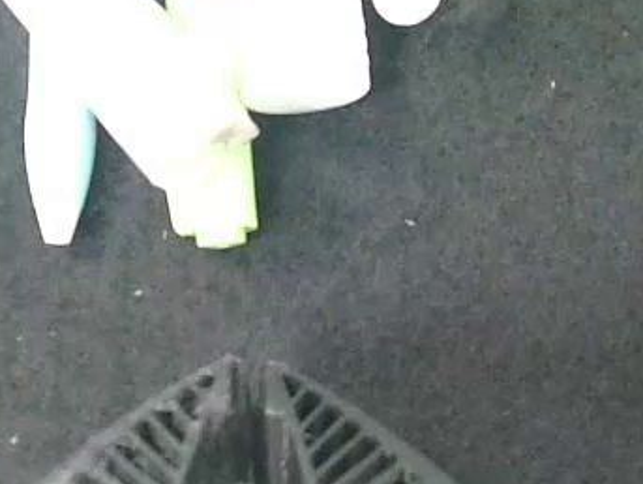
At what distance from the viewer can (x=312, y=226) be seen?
5.56 inches

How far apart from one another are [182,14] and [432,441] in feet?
0.260

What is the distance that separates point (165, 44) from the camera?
133 millimetres

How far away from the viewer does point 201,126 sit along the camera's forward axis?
0.131 m

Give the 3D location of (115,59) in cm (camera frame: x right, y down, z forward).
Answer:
(-3.2, -2.8, 13.3)

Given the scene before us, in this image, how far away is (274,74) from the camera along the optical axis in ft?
0.429

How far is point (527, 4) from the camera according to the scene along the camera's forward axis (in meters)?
0.140

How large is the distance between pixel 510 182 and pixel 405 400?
0.129ft

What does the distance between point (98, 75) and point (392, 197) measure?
2.00 inches

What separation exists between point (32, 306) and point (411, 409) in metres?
0.066

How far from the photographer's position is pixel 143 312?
143mm

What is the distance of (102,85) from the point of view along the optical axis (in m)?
0.134

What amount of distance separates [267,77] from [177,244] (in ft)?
0.107

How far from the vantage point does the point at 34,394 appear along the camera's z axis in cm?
14.3

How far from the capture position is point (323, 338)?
5.50 inches

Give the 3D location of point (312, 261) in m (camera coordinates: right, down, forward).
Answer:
(-0.002, 0.003, 0.141)

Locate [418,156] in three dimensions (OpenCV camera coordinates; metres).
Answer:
(0.016, -0.014, 0.140)
